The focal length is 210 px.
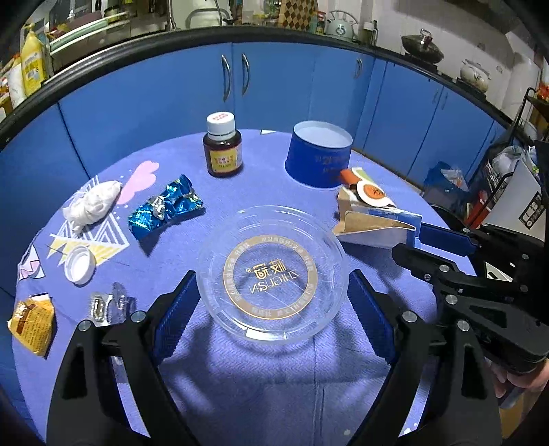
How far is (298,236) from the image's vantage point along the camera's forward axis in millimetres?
136

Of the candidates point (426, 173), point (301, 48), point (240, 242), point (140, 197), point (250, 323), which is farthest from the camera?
point (426, 173)

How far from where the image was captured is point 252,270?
12.3cm

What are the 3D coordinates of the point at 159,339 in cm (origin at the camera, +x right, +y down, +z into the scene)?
(-4.2, 4.4, 6.1)

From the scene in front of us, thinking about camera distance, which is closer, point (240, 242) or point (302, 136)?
point (240, 242)

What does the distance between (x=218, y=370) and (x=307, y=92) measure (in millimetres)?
781

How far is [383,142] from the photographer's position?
1.227m

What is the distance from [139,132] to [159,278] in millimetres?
313

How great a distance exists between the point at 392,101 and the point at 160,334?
144.6cm

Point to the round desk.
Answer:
(240,377)

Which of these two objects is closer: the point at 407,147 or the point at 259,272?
the point at 259,272

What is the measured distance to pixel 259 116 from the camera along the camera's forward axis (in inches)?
21.77

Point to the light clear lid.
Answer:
(271,278)

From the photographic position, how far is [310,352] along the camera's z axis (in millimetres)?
125

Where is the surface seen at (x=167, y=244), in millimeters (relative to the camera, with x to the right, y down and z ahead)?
(-96, 22, 176)

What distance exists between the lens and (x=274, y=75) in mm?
491

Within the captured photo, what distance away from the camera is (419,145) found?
1042 millimetres

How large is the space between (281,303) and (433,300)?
0.505 feet

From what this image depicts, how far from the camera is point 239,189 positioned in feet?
0.748
